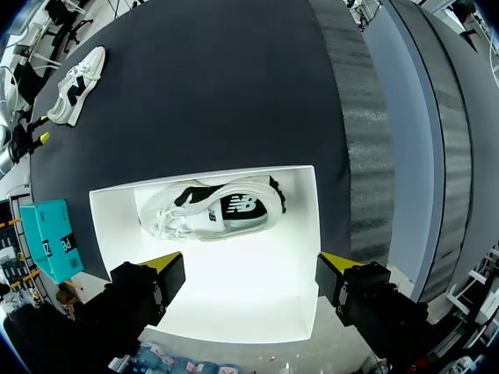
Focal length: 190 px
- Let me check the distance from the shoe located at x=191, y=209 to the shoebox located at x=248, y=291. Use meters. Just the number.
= 0.240
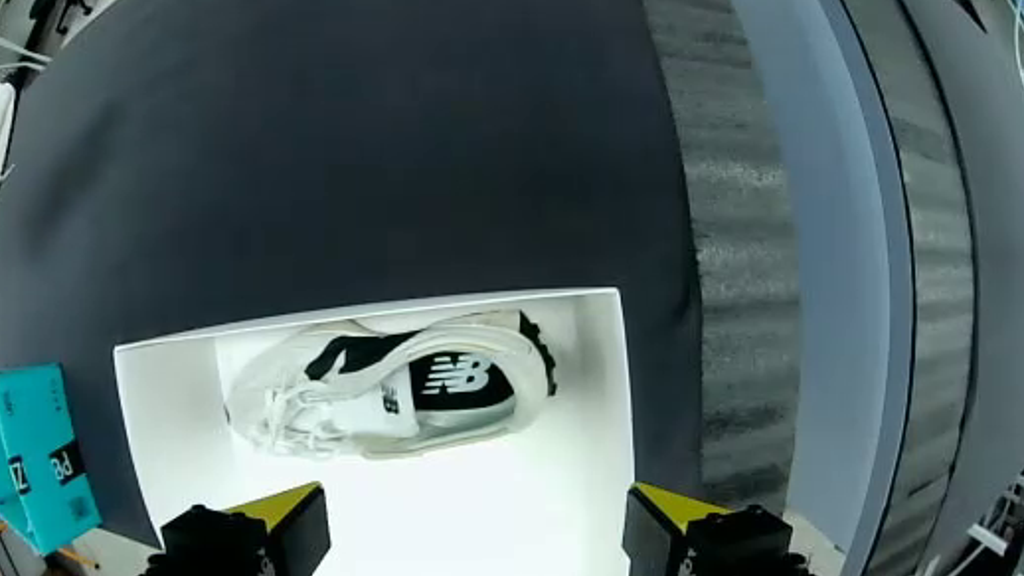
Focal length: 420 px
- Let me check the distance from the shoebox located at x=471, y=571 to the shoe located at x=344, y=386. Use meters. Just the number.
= 0.240
